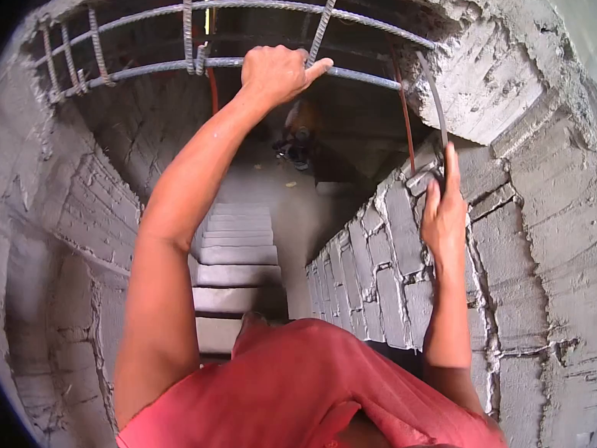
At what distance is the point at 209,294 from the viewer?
1390 mm

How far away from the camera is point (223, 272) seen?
1.741m

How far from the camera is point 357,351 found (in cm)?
32.5

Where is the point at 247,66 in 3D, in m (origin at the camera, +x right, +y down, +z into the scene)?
(-0.081, -0.230, 0.283)

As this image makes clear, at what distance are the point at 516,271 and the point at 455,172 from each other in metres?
0.377

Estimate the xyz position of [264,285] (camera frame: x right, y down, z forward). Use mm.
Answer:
(-250, 440, 1647)

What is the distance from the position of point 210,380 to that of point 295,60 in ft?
1.312

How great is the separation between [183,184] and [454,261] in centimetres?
38.5

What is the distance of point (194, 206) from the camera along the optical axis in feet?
0.886

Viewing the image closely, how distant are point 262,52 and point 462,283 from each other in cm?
46.8

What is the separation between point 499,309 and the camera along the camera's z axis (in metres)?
0.422

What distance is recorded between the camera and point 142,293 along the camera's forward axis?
202 millimetres

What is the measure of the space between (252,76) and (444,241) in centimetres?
36.7

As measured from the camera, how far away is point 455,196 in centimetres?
28.2

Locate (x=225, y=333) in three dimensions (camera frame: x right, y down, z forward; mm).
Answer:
(-438, 634, 1224)

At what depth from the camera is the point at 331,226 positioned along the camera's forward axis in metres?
3.274

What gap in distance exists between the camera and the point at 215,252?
1964 millimetres
